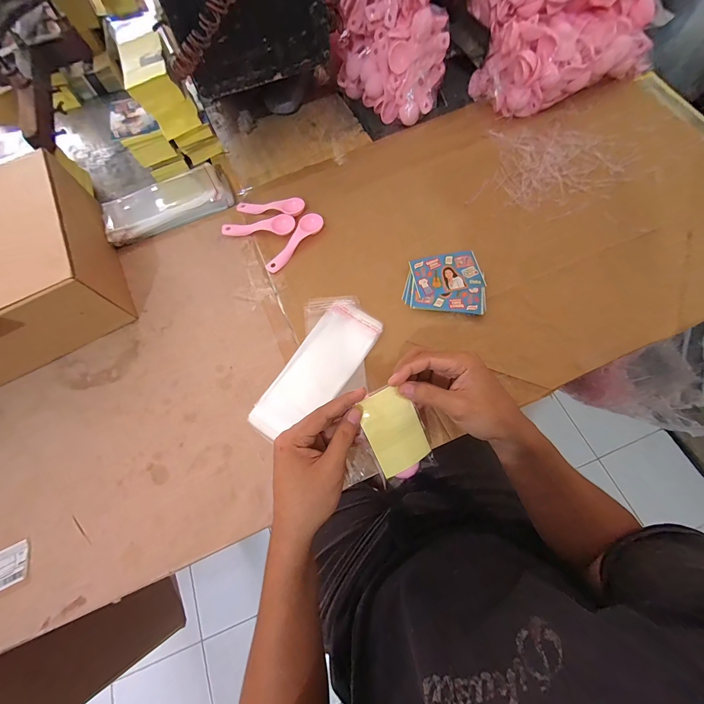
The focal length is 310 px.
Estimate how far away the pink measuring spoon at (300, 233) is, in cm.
45.8
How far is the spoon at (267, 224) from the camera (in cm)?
47.7
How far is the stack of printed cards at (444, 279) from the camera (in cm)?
42.2
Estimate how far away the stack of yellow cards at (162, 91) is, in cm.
48.9
